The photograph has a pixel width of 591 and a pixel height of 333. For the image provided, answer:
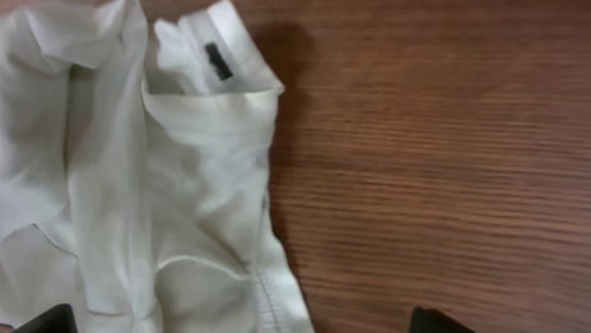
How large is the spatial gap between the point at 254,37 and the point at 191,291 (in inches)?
4.20

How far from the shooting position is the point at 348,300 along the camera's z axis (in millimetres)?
168

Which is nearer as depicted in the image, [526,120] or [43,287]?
[526,120]

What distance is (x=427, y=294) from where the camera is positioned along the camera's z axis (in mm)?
163

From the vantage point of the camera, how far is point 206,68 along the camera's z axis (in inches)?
5.75

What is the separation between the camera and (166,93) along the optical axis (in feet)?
0.485

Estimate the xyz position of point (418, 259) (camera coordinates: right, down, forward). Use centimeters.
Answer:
(4.6, 3.6, 16.3)

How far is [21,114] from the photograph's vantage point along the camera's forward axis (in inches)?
5.50

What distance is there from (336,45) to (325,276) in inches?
3.61

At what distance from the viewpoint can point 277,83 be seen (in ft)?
0.497

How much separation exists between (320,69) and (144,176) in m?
0.080

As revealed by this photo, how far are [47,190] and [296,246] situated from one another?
0.339 feet

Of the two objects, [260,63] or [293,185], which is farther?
[293,185]

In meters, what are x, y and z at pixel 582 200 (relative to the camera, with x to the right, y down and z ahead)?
(0.098, 0.012, 0.151)

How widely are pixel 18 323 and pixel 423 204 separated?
0.630 ft

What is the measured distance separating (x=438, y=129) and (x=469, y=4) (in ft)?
0.147

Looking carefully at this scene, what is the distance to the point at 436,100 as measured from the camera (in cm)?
15.8

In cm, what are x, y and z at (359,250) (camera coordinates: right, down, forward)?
(2.5, 3.3, 16.6)

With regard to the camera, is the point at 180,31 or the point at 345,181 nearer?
the point at 180,31

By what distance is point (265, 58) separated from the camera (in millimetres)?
169

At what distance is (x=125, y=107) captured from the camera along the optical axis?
0.146 m
